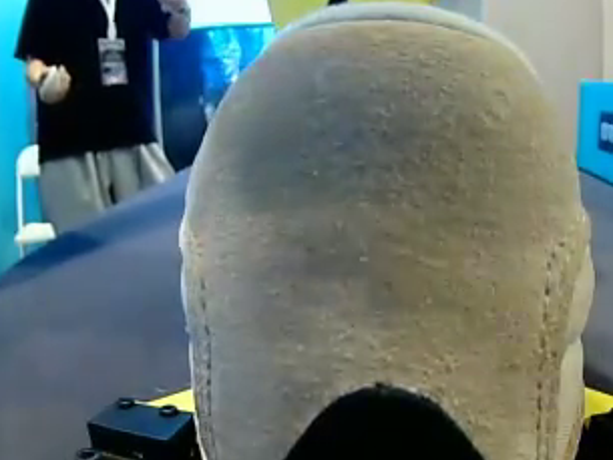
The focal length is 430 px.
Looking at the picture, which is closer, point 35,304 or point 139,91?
point 35,304

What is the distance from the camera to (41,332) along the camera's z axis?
0.712 ft

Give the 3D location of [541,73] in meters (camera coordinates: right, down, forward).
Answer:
(0.963, -0.675, 1.496)

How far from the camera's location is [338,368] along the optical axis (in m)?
0.057

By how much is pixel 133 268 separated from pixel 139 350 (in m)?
0.118

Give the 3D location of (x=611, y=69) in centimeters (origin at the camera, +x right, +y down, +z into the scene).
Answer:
(122.6, -68.4, 131.9)

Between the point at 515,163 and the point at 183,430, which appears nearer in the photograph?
the point at 515,163

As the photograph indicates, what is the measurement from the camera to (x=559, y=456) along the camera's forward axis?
0.057 meters

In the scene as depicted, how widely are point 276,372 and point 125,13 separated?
119.8cm

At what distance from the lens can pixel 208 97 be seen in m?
2.086

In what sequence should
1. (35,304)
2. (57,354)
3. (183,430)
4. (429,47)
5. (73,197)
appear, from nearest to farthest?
1. (429,47)
2. (183,430)
3. (57,354)
4. (35,304)
5. (73,197)

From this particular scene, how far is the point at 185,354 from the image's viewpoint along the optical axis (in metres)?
0.195

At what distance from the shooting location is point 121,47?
0.985 metres

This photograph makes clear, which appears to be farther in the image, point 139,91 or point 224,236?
point 139,91

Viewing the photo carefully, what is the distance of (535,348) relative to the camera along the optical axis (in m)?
0.055

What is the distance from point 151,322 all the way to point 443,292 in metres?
0.207

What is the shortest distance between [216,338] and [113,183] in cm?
113.4

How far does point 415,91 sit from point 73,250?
0.379 metres

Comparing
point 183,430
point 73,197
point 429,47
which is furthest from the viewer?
point 73,197

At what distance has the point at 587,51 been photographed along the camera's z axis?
4.434ft

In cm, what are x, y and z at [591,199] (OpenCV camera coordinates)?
(31.1, -3.4, 38.9)

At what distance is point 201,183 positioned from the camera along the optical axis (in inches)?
2.68

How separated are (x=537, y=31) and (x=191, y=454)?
189.4 cm
